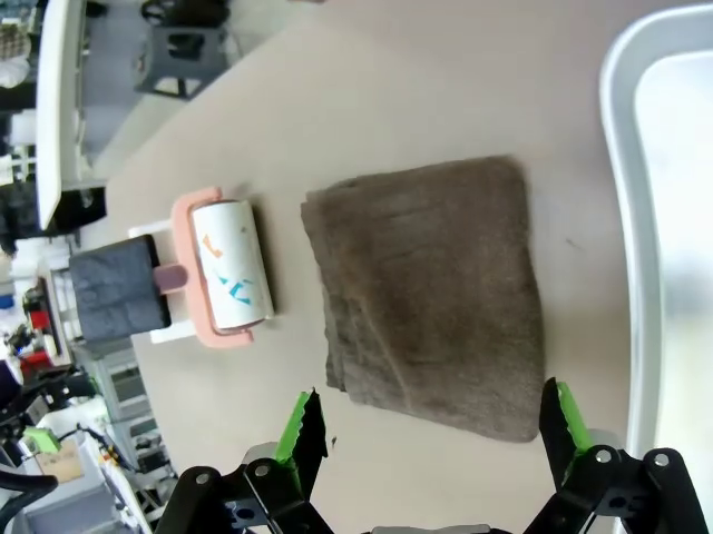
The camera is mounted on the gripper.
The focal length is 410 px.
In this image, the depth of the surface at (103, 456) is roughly 180.6 cm.
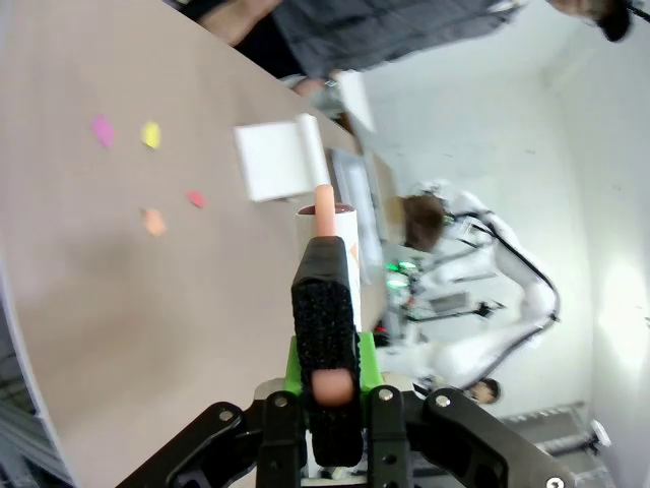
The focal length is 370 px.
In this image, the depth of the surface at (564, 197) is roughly 338.9 cm.
